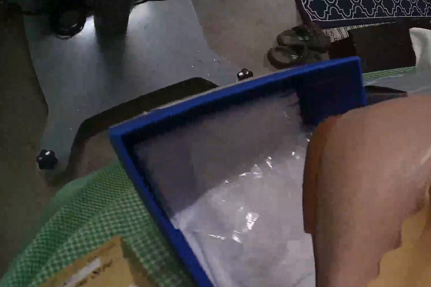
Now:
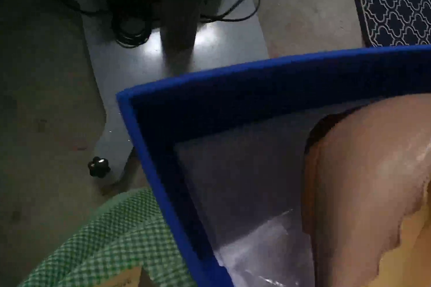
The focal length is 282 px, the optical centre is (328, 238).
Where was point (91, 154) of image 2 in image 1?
[38, 148]
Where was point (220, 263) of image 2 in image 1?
[176, 227]
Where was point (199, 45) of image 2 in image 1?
[132, 27]
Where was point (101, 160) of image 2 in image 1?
[48, 153]
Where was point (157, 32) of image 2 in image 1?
[91, 19]
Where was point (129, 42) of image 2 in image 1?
[66, 33]
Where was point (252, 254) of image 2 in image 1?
[198, 218]
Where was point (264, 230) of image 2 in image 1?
[204, 199]
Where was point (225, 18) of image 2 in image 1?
out of view
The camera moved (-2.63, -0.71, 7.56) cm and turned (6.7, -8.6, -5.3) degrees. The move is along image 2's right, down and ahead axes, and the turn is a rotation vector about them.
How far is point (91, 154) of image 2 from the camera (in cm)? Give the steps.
In image 1: (38, 148)
Lens distortion: too large to triangulate
Depth: about 75.4 cm
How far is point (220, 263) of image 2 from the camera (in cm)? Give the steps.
In image 1: (176, 227)
Lens distortion: too large to triangulate
Depth: about 16.7 cm
